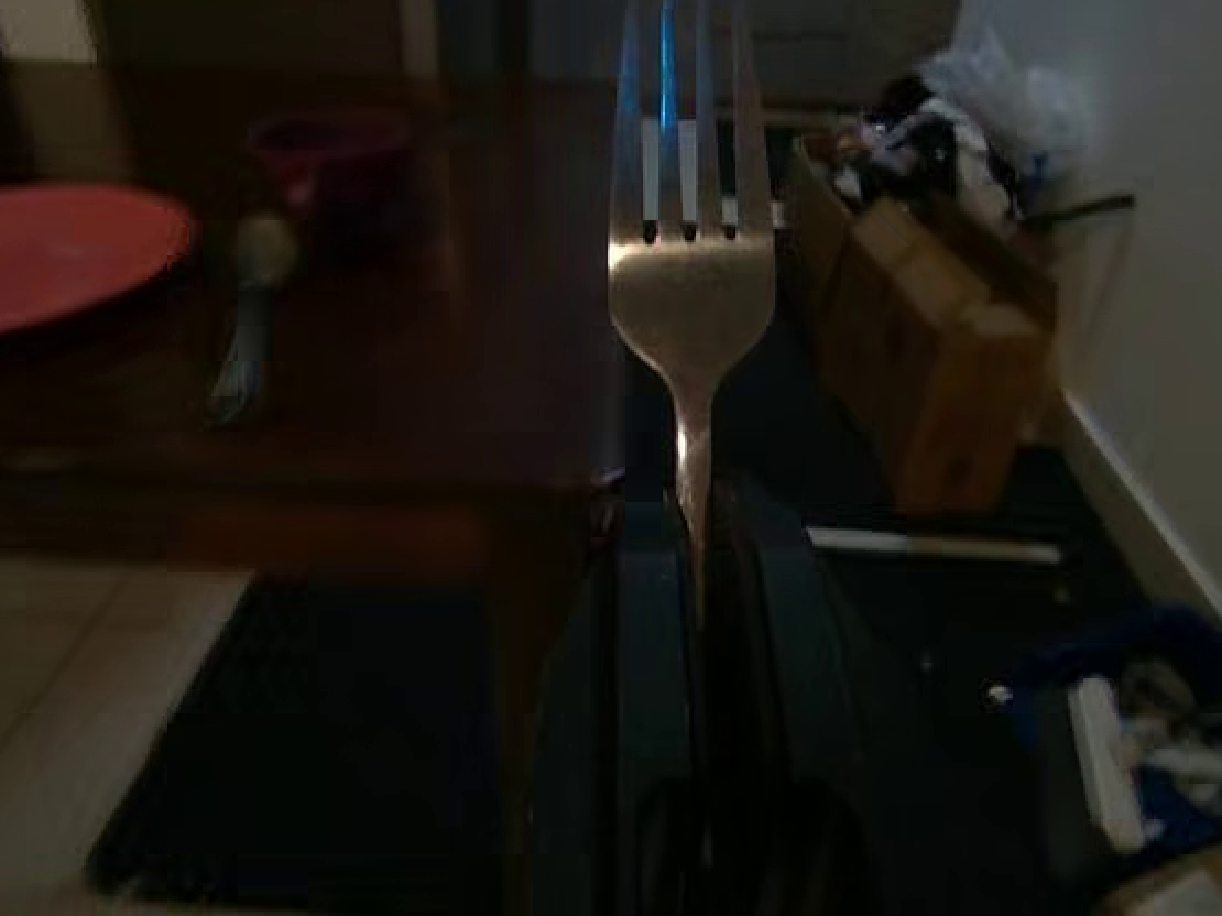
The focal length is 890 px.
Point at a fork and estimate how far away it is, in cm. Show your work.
Pixel: (690, 285)
Endpoints: (611, 304), (773, 304)
Size in the image = 773 − 611 = 162 px
Actual size ≈ 2.2 cm
Distance = focal length × actual size / size in the image = 890 × 2.2 / 162 = 12.1 cm
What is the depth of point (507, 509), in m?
0.349
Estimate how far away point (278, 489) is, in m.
0.349
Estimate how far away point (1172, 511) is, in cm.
119.5
